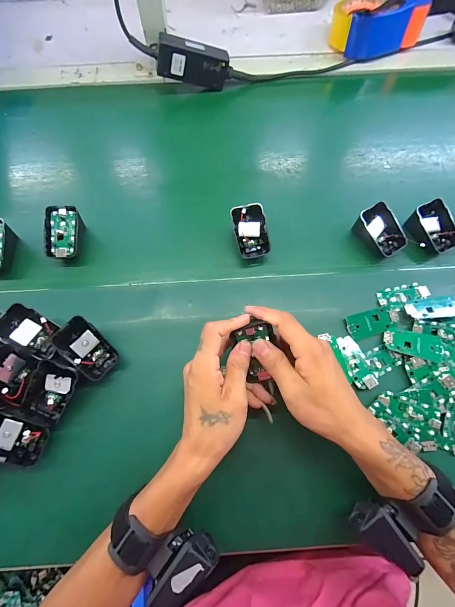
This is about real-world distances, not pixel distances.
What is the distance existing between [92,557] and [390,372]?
0.351 metres

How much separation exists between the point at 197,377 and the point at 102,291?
0.634 ft

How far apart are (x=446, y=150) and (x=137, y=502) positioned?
0.645 metres

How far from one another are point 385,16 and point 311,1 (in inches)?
7.23

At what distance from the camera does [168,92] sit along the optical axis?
1.866 feet

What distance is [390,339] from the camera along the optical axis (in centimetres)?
35.8

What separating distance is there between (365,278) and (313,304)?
8.5 centimetres

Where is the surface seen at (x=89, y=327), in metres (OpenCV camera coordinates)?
(-0.158, 0.027, 0.341)

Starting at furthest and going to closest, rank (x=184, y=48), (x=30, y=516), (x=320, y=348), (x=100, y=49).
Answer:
1. (x=100, y=49)
2. (x=184, y=48)
3. (x=30, y=516)
4. (x=320, y=348)

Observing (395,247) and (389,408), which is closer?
(389,408)

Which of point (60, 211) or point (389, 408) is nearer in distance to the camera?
point (389, 408)

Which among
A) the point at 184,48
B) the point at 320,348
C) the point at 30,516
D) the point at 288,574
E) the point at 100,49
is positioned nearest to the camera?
the point at 320,348

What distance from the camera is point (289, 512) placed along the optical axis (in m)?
0.309

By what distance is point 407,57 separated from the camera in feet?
1.859

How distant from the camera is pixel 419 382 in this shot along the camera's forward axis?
341mm

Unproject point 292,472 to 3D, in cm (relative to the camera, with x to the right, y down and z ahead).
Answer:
(7.0, 18.2, 32.1)

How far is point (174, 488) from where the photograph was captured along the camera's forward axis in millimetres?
254

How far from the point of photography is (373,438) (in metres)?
0.261

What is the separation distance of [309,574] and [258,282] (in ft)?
1.177

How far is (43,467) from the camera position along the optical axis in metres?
0.314

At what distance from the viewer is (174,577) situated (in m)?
0.251

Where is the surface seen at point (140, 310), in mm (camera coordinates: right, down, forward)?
(-108, 9, 368)

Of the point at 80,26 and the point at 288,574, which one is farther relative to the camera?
the point at 80,26
